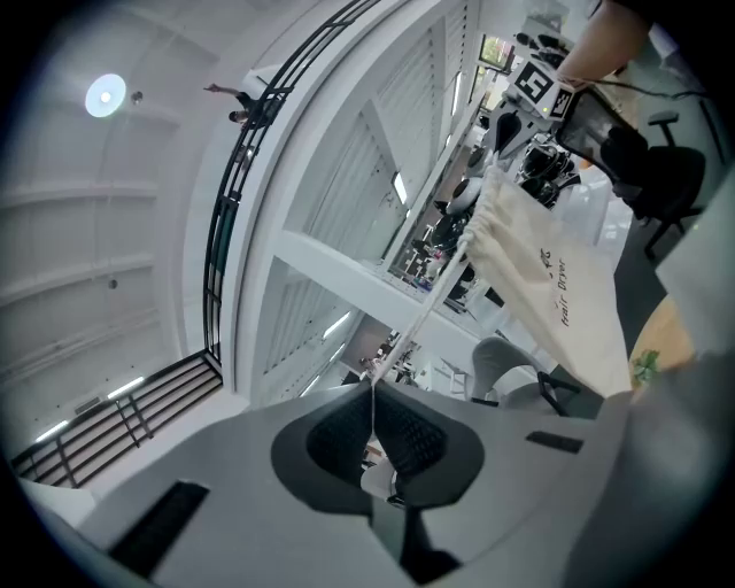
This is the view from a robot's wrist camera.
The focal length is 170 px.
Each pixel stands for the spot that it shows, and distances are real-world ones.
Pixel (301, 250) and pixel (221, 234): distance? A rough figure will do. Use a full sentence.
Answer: The segment joining pixel (301, 250) and pixel (221, 234) has a length of 144 centimetres.
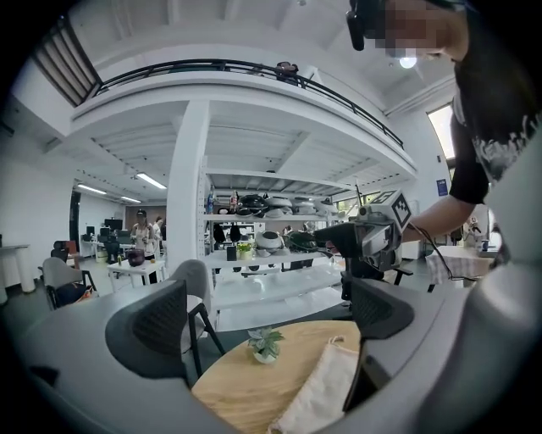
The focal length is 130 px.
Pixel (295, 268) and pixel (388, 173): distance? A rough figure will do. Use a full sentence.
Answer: The segment joining pixel (295, 268) and pixel (388, 173) has a length of 413 centimetres.
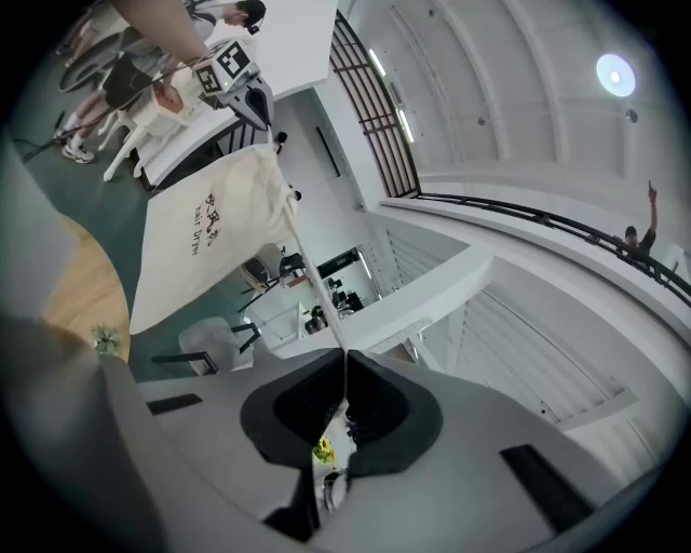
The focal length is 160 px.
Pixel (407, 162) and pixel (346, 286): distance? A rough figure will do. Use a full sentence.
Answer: The segment joining pixel (407, 162) and pixel (346, 286) has a length of 433 centimetres.
